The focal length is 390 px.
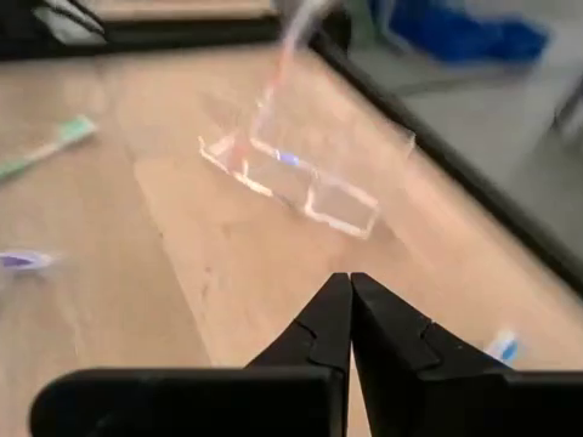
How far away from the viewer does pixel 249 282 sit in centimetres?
29.4

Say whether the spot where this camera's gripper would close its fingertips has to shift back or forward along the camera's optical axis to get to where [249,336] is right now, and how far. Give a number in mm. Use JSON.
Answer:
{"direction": "forward", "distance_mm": 156}

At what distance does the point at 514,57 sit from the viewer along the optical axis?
301.2 centimetres

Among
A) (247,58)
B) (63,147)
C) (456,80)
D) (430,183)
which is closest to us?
(63,147)

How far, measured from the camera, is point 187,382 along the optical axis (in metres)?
0.035

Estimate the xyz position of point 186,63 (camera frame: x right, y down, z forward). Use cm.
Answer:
(-13.3, -19.6, 50.3)

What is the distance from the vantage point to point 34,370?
0.232 m

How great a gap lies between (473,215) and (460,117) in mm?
2177

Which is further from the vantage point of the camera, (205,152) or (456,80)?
(456,80)

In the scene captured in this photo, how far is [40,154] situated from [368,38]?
2984 millimetres

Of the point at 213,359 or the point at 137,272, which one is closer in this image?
the point at 213,359

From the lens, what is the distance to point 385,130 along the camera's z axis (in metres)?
0.468

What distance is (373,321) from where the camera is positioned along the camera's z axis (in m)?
0.078

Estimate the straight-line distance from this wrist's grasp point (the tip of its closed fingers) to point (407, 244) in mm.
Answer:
250

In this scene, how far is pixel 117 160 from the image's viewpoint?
36.3 cm

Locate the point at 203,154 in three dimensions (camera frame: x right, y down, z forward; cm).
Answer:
(-8.5, -6.2, 38.6)

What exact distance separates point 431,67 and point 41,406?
3080 millimetres

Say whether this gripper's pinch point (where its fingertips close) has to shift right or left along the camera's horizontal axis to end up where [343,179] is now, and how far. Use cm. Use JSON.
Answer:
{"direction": "right", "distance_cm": 3.6}

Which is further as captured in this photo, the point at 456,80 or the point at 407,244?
the point at 456,80

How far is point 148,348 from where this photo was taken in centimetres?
25.0

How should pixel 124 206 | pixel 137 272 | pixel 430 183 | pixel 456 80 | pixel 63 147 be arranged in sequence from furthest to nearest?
1. pixel 456 80
2. pixel 430 183
3. pixel 63 147
4. pixel 124 206
5. pixel 137 272

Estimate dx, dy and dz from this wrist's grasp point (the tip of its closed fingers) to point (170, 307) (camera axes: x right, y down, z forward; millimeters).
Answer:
(-98, 42, 163)

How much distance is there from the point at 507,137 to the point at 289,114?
217.4cm

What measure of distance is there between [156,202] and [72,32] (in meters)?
0.277

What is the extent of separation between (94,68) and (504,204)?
47.5cm

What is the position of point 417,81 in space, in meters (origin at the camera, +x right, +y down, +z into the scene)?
(0.828, -0.898, 2.541)

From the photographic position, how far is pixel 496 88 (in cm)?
267.0
